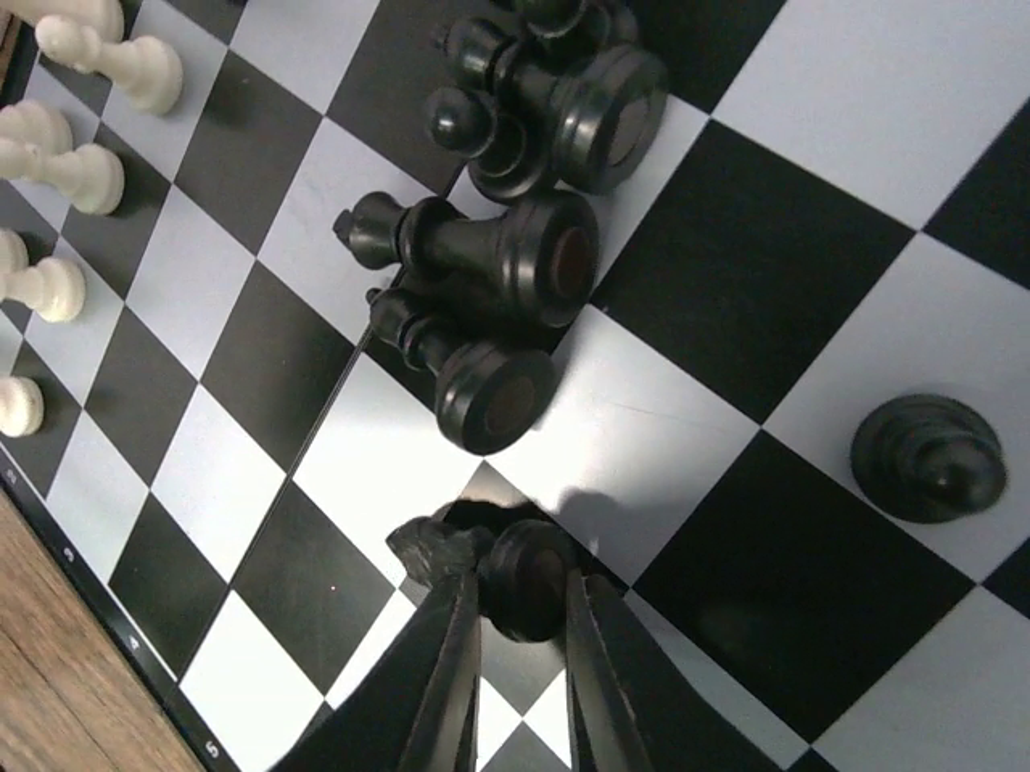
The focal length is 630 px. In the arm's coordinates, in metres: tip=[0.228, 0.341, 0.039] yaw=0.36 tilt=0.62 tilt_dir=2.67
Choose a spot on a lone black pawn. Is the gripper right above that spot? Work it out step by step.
Lone black pawn: pixel (926, 459)
Spot straight below the gripper: (522, 612)
Error right in the image: about 0.051 m
Error up in the image: about 0.027 m
Image right, in the arm's axes = (cos(yaw), sin(yaw)) = (cos(0.36), sin(0.36)) = (0.936, 0.352)
Image up, in the arm's axes = (-sin(yaw), cos(yaw)) = (-0.352, 0.936)
Move = error right * image right + error up * image up = 0.051 * (0.936, 0.352) + 0.027 * (-0.352, 0.936) = (0.038, 0.043) m
Goal = tip + move = (0.228, 0.341) + (0.038, 0.043) = (0.266, 0.384) m
Distance to move = sqrt(0.038^2 + 0.043^2) = 0.057 m
Lined up (within 0.02 m)? 0.057 >= 0.02, so no
